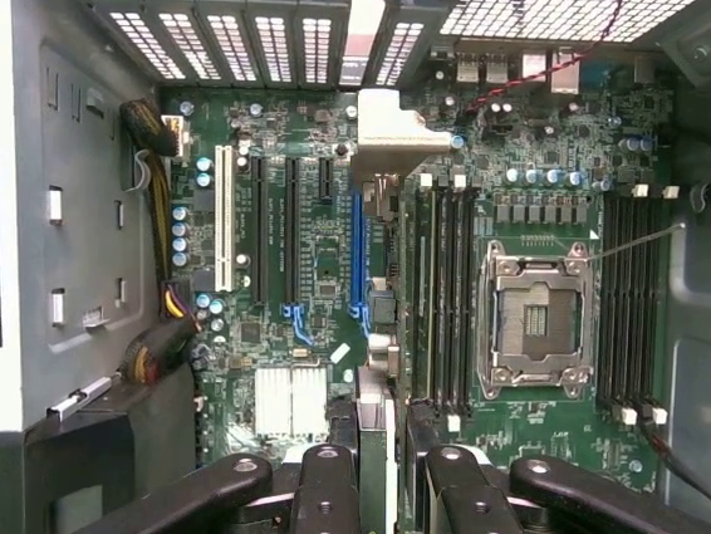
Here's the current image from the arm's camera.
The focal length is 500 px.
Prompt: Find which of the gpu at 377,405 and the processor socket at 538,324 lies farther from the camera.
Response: the processor socket

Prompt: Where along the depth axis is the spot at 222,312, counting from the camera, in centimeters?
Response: 30.4 centimeters

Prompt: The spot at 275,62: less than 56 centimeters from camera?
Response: yes

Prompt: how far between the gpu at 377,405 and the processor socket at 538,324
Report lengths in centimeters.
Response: 21.2 centimeters

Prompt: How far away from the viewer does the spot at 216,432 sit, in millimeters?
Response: 306 millimeters

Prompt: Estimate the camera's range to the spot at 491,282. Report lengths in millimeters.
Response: 314 millimeters

